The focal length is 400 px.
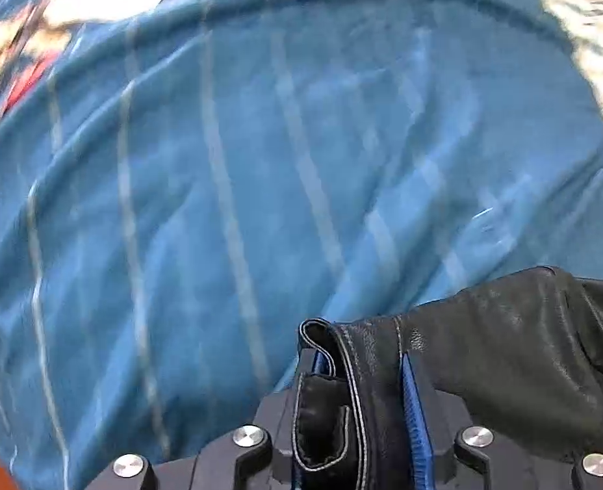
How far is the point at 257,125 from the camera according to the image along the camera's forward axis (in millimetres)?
273

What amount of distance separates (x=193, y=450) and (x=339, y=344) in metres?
0.13

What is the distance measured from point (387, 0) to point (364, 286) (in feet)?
1.15

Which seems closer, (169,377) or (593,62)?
(169,377)

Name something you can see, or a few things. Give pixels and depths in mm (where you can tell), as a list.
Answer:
- blue striped blanket (260, 153): 265 mm
- black leather garment (539, 354)

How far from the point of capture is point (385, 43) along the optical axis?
364 mm

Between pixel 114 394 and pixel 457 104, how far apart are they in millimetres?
382

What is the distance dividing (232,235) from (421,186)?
156 mm

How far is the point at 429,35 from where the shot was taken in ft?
1.31

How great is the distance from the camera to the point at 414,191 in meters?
0.30

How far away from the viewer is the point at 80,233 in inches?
7.95

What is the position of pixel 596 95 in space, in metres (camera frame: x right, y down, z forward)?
(0.530, -0.287, 0.547)

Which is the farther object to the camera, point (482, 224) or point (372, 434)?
point (482, 224)

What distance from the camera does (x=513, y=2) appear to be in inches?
20.14

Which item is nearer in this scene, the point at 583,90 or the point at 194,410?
the point at 194,410

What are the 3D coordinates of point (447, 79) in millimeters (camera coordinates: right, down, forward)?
(149, -177, 375)

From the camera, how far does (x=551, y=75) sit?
0.48 meters

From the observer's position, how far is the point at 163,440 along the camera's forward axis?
0.18 m
